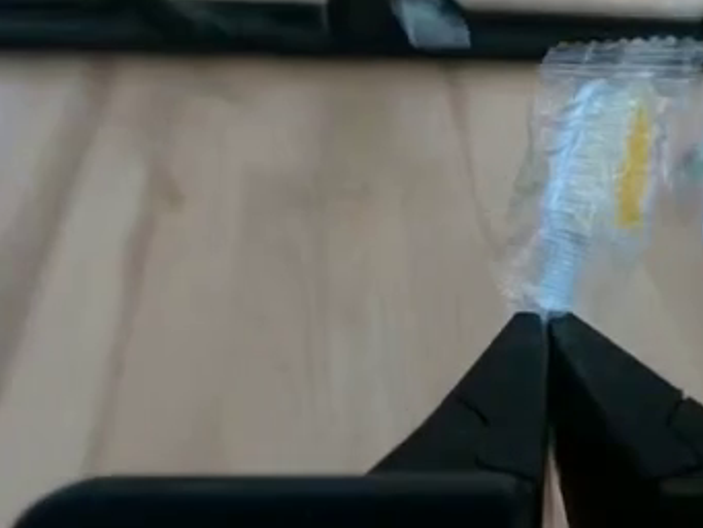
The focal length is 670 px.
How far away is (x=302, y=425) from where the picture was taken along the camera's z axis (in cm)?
31.0

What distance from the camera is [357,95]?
0.494m

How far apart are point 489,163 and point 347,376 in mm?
190

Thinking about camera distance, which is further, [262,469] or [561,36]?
[561,36]

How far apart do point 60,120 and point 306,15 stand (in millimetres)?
196

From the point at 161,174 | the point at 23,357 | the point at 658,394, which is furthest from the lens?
the point at 161,174

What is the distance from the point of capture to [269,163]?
1.434ft

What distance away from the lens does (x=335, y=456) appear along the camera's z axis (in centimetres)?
29.9

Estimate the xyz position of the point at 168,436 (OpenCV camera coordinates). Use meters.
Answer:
(-0.076, 0.073, 0.309)

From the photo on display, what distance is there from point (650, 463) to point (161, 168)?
0.409m

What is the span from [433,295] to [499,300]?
0.036 metres

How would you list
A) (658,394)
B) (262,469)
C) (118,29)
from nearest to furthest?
(658,394) < (262,469) < (118,29)

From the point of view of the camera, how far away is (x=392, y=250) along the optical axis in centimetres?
38.4

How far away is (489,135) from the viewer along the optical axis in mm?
462

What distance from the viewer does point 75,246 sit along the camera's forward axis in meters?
0.387

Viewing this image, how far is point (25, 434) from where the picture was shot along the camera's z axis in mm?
312

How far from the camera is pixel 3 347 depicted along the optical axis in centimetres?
34.3

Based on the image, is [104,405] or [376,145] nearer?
[104,405]

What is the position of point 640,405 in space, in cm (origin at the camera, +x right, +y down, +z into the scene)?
(3.1, 1.5, 6.8)

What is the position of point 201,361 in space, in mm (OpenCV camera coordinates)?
(-68, 45, 335)

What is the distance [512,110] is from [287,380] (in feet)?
0.899

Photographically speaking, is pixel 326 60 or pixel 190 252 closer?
pixel 190 252

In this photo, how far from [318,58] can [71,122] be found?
17.9 centimetres
